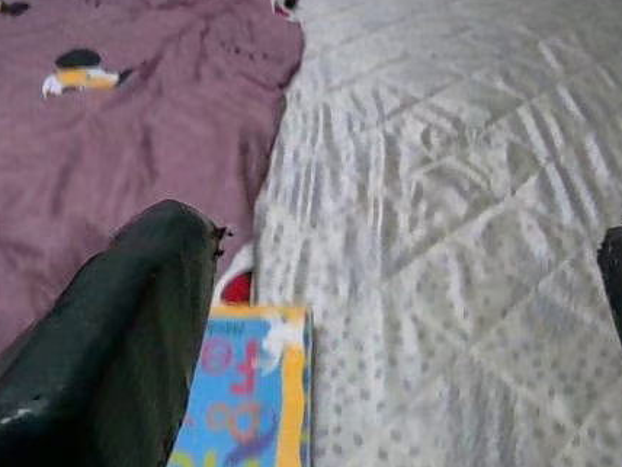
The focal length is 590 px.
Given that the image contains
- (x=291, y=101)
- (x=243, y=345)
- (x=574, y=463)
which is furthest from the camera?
(x=291, y=101)

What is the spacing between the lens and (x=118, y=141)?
645mm

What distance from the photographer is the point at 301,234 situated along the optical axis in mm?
569

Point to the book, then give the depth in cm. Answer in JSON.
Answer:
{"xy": [231, 460], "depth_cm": 39.7}

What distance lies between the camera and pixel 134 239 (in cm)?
8.2

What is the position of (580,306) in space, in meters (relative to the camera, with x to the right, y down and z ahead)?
(0.232, 0.063, 0.491)

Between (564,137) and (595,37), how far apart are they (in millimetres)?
310

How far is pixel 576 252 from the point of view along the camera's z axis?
21.15 inches

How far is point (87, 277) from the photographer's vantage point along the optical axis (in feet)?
0.238

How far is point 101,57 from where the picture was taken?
806mm

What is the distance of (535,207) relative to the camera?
0.586 meters

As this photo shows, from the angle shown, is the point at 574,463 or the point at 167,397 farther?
the point at 574,463

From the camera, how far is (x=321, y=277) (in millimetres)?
527

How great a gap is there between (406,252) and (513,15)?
594 millimetres

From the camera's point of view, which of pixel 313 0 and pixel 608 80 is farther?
pixel 313 0

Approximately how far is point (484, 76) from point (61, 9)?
0.637 metres

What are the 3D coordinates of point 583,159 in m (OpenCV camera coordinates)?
(0.310, -0.084, 0.644)

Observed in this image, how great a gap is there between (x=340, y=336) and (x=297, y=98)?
37.2cm
